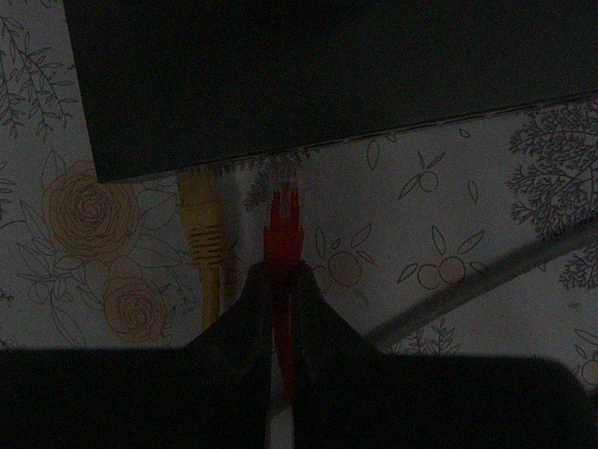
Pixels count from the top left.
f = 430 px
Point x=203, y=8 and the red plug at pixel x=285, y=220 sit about 6.9 cm from each other.
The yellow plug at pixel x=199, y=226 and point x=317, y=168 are 4.5 cm apart.
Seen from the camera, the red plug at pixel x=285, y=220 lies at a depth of 14.2 cm.
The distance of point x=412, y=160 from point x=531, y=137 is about 3.8 cm.
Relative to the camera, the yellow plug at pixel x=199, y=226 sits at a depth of 13.9 cm.
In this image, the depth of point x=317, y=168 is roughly 15.0 cm.
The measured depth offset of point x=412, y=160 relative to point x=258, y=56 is 2.2 cm.
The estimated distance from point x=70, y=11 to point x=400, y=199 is 12.2 cm.
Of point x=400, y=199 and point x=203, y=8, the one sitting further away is point x=400, y=199.
